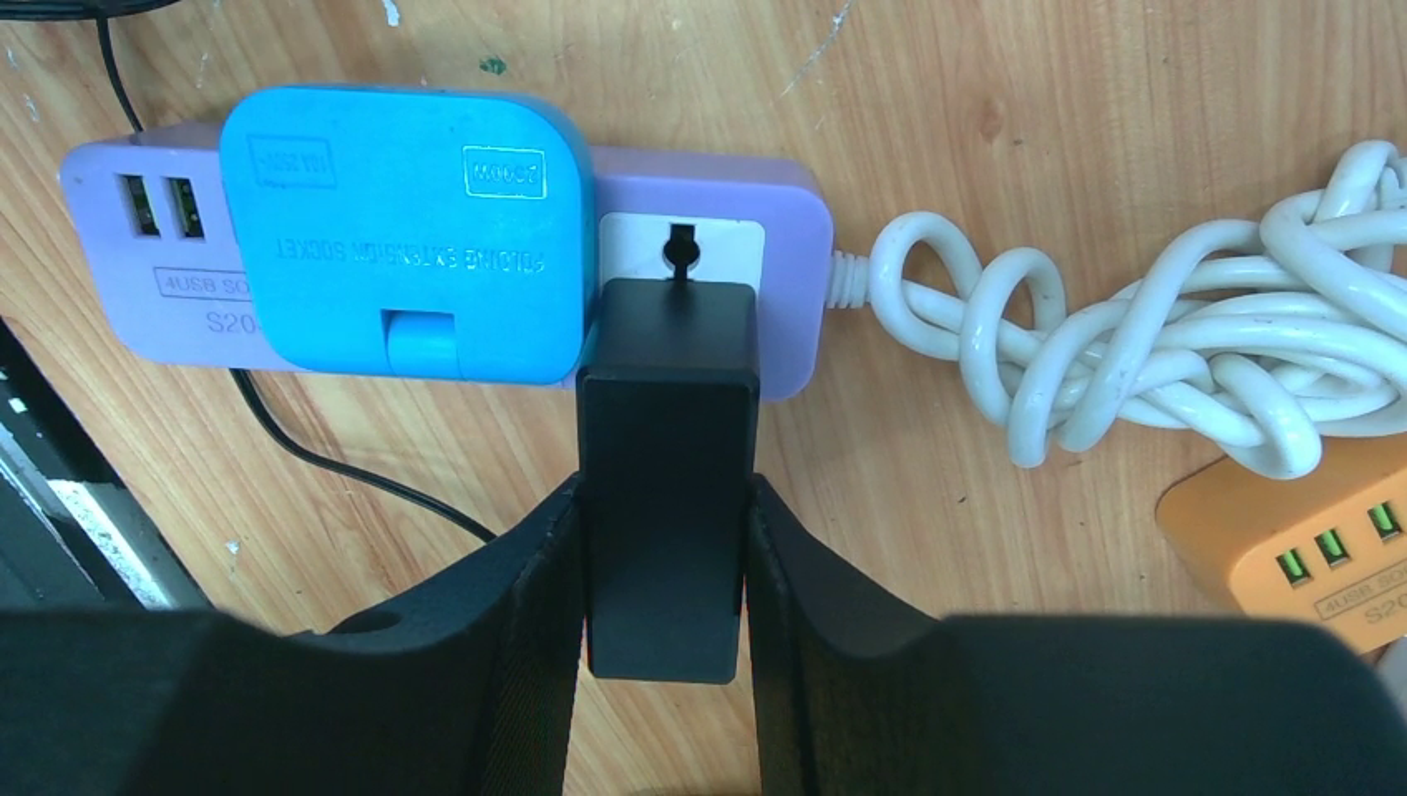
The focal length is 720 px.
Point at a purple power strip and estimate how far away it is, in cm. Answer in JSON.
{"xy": [168, 274], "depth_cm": 15.4}
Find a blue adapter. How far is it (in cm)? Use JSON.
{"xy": [412, 194], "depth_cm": 12.7}
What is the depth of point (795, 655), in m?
0.071
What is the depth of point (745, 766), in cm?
24.6
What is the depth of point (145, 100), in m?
0.171
